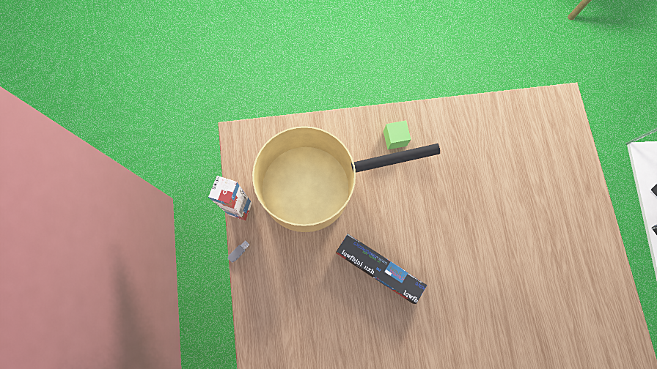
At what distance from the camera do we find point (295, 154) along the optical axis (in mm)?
978

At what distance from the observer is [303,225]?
82.9 centimetres

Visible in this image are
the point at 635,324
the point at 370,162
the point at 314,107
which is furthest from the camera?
the point at 314,107

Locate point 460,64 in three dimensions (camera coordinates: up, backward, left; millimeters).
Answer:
(501, -1828, -550)

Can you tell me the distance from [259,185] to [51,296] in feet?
1.438

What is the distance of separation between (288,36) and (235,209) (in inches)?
47.75

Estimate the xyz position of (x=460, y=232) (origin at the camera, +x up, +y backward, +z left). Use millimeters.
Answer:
(-104, -950, -286)

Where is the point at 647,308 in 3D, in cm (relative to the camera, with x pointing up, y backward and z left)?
(-45.6, -161.3, -116.8)

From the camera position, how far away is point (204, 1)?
1865mm

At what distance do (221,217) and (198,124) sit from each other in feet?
1.268

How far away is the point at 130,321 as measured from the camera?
116.0cm

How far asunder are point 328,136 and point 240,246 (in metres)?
0.294

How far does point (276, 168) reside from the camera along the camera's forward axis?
3.179 ft

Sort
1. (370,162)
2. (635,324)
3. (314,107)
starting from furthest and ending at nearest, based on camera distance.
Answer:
(314,107) → (635,324) → (370,162)

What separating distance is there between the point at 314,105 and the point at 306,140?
2.801 ft

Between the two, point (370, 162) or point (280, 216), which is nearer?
point (370, 162)

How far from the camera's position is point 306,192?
95.8 cm

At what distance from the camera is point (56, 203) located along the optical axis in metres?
0.878

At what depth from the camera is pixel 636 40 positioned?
1.878 metres

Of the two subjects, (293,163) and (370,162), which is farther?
(293,163)

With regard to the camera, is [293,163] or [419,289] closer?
[419,289]

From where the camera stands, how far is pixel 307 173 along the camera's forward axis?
3.175 ft
